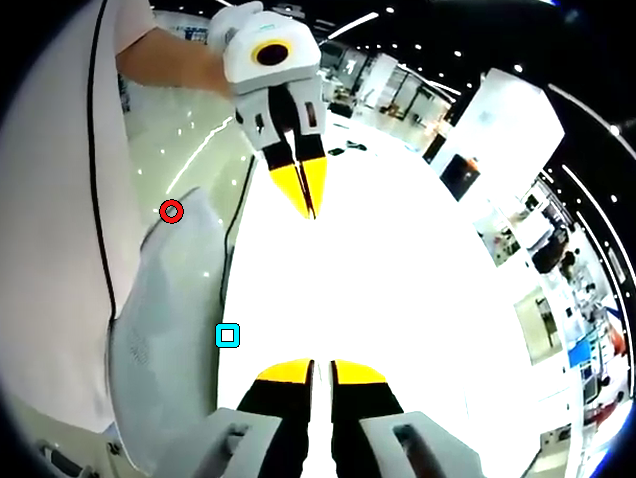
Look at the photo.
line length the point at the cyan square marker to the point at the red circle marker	8.8 inches
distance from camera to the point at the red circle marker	11.5 inches
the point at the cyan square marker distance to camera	12.8 inches
